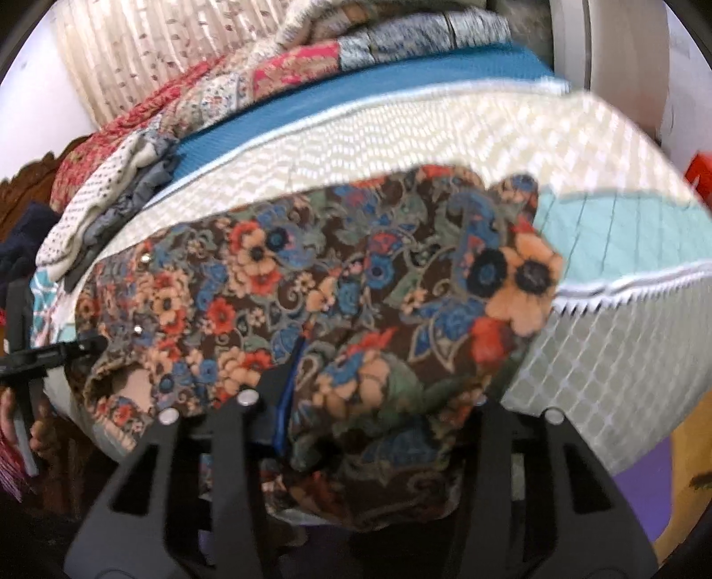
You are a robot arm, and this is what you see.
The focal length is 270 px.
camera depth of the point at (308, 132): 15.0 inches.
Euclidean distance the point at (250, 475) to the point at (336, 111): 19.2 inches.
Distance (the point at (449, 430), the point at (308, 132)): 17.2 inches.
